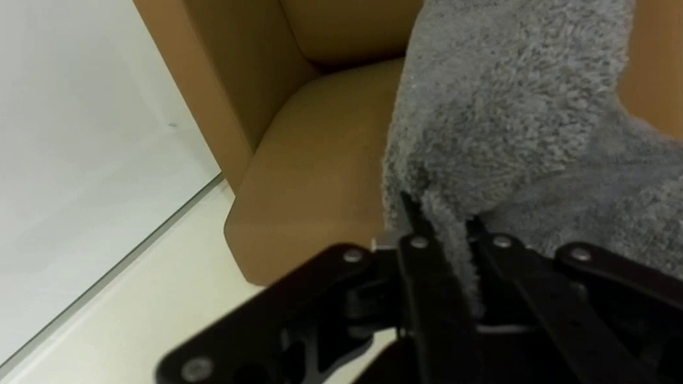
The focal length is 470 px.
From where the picture was taken, the spot at pixel <302, 154> is about 76.5 centimetres away.
From where the picture was taken, the spot at pixel <148, 76> is about 157.7 centimetres away.
From where the picture was taken, the spot at pixel <83, 15> is about 138.4 centimetres away.
From where the picture was taken, the spot at pixel <340, 271> is about 11.5 centimetres away.
From where the picture was taken, the spot at pixel <650, 24> is about 49.0 centimetres away.
From where the picture was taken, the spot at pixel <356, 197> is about 64.5 centimetres away.
The distance from the camera to the spot at pixel <70, 136> is 134.7 centimetres.
Going straight from the spot at pixel <340, 271> to the spot at pixel <302, 154> covers 65.8 centimetres.
